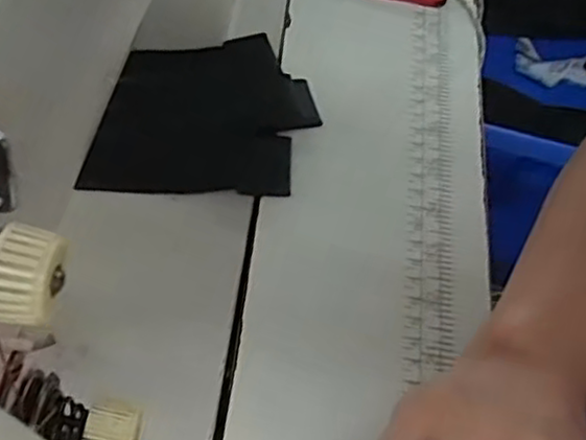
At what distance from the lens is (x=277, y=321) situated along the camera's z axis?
332 millimetres

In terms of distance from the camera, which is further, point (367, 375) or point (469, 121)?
point (469, 121)

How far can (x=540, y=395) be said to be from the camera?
10.82 inches

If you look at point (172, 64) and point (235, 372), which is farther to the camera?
point (172, 64)

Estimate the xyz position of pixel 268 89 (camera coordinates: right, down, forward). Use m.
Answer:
(-0.013, -0.069, 0.387)

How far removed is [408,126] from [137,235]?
6.17 inches

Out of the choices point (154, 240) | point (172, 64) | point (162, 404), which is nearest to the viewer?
point (162, 404)

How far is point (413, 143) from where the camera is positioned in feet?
1.285

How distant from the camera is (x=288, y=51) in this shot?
0.414 meters

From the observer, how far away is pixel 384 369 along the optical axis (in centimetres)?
32.8

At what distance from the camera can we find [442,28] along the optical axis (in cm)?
44.1

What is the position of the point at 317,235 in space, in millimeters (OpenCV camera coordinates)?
(11, 7, 355)

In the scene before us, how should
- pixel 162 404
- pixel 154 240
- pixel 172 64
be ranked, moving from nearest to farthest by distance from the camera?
pixel 162 404 → pixel 154 240 → pixel 172 64

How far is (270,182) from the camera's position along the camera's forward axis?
35.4 centimetres

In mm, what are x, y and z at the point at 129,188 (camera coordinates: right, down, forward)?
(-79, -15, 352)

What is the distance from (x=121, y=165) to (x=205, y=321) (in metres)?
0.086

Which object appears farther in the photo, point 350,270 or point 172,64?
point 172,64

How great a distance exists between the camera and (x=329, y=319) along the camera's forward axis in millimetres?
337

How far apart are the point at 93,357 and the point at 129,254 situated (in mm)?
49

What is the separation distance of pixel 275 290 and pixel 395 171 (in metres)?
0.093

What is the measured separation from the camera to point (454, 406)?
25.1 centimetres

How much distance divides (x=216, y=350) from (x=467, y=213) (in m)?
0.143

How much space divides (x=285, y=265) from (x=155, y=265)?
0.197 feet
